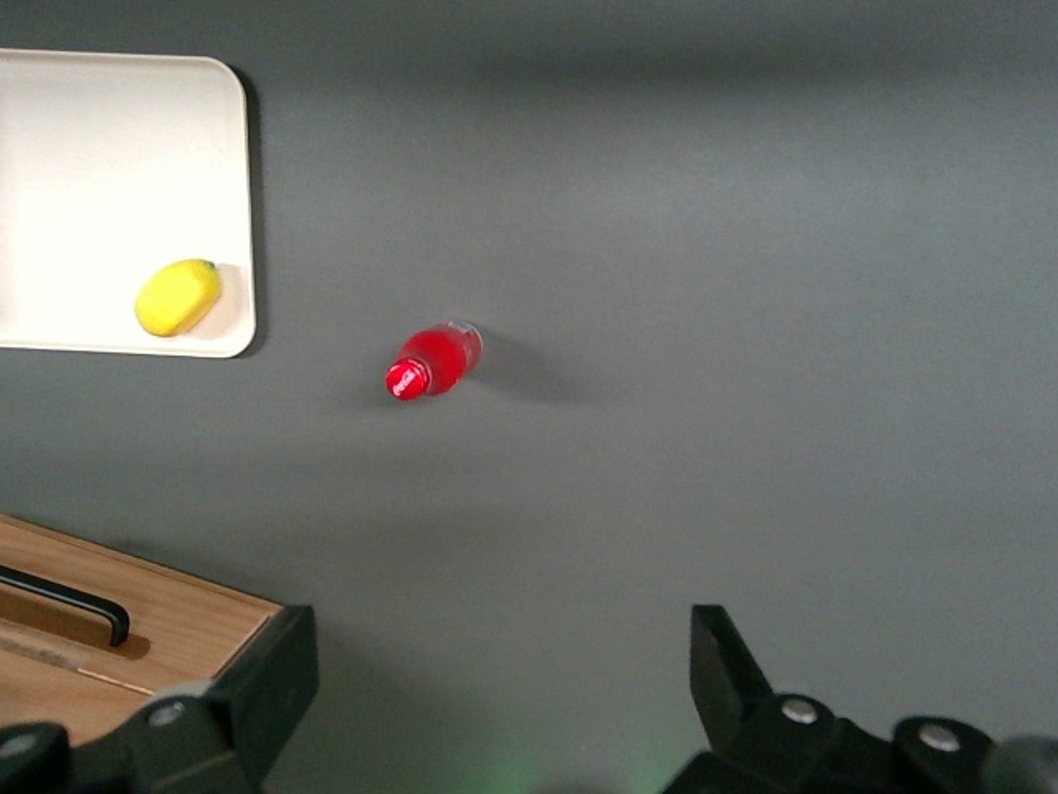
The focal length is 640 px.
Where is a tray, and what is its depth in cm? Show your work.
Position in the image: (123, 148)
Edge pixels: (128, 55), (128, 353)
Span in pixels = 353 - 55 = 298 px
Physical span ≈ 27.2 cm
Distance = focal length * physical span / span in pixels = 640 * 27.2 / 298 = 58.4 cm
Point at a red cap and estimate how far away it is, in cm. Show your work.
Position in the image: (409, 376)
Edge pixels: (386, 379), (428, 379)
Span in pixels = 428 - 386 = 42 px
Physical span ≈ 2.9 cm
Distance = focal length * physical span / span in pixels = 640 * 2.9 / 42 = 44.2 cm
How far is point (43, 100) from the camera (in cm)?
58.0
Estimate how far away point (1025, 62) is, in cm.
54.3
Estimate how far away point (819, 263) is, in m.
0.582
